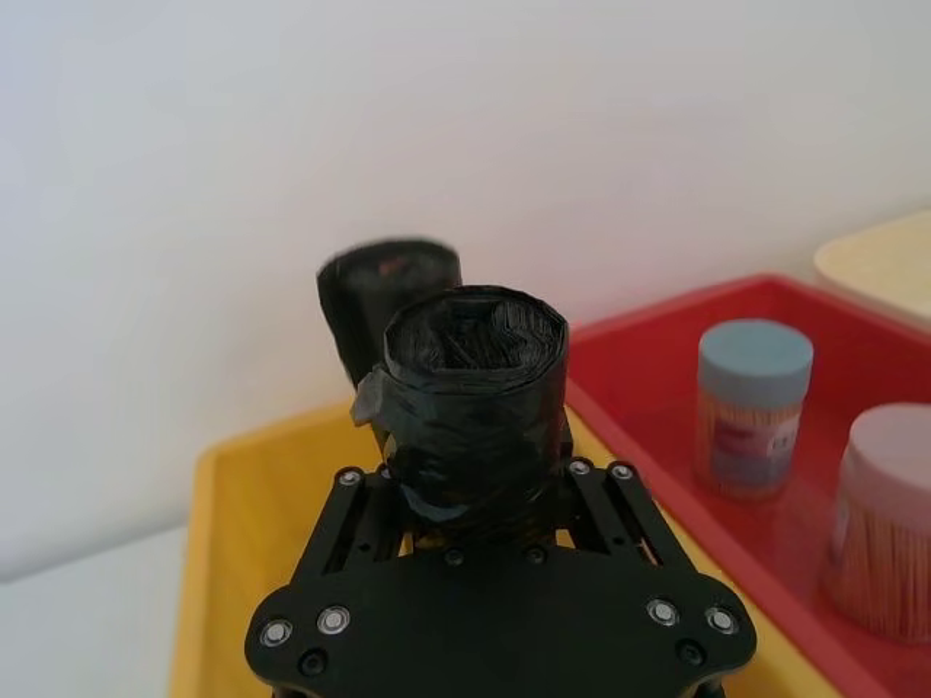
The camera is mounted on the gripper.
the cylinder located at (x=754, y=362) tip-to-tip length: 3.6 inches
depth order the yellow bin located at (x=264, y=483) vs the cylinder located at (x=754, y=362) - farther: The yellow bin
